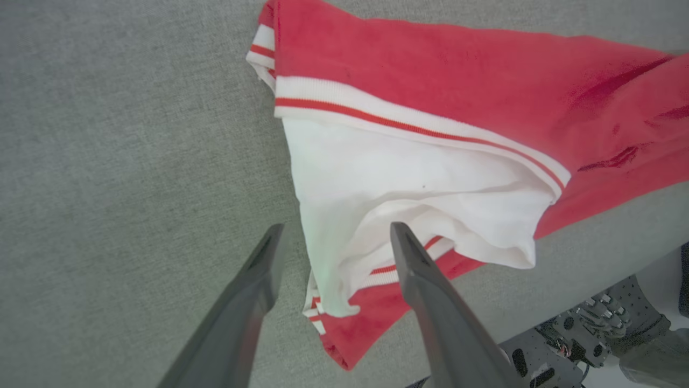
the garment at [430, 178] camera distance - 16cm
the spot at [257, 156] distance from lens - 15cm
the spot at [611, 97] distance from lens - 18cm
depth at the spot at [105, 27] - 15cm
the garment at [430, 178] / the spot at [97, 271] distance - 21cm
camera-to-spot at [345, 279] distance - 15cm
Euclidean the spot at [105, 27]–the spot at [345, 279] - 21cm
